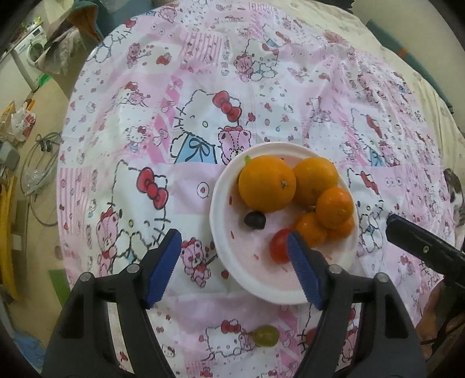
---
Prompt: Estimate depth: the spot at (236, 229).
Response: around 19.1 centimeters

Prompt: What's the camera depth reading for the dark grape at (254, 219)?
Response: around 18.8 centimeters

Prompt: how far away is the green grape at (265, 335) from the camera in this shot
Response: around 14.4 centimeters

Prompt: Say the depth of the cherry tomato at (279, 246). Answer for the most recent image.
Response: around 17.7 centimeters

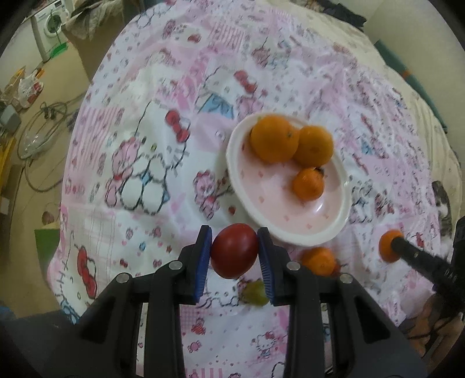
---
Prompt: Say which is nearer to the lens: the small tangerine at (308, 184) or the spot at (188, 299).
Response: the spot at (188, 299)

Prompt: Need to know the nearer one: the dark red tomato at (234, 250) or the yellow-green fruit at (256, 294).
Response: the dark red tomato

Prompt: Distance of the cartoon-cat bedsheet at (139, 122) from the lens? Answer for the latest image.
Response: around 18.6 centimeters

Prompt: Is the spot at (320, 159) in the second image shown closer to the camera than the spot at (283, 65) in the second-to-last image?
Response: yes

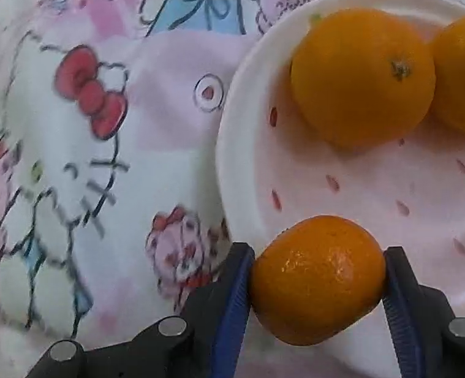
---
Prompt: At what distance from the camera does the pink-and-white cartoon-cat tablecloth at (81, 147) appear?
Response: around 15.7 centimeters

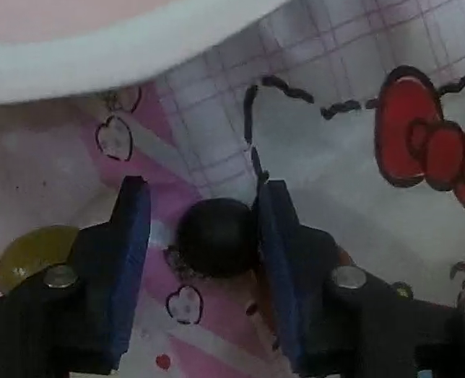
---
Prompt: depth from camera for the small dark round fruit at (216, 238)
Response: around 12.1 centimeters

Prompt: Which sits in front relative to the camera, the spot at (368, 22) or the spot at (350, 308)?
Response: the spot at (350, 308)

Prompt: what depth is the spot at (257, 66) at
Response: around 11.8 centimeters

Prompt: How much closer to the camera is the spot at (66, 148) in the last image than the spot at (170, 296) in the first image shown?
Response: 2.9 centimeters

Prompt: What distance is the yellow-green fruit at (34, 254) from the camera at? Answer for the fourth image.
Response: around 11.4 centimeters

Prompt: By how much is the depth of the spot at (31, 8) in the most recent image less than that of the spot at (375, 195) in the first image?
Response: 13.0 centimeters

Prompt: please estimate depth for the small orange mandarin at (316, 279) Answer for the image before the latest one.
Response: around 9.8 centimeters

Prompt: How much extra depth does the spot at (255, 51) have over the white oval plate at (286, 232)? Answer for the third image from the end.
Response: around 14.2 centimeters

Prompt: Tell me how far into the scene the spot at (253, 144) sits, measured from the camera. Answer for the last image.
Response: around 12.5 centimeters

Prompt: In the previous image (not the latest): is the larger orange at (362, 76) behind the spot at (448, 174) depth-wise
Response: no

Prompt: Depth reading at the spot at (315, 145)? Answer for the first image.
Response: around 25.2 centimeters

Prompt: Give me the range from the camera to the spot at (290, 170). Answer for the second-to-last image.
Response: around 16.6 centimeters

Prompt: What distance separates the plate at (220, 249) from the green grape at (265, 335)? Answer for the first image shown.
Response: around 11.5 centimeters

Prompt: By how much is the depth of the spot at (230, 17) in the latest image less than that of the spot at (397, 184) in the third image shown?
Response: 8.2 centimeters

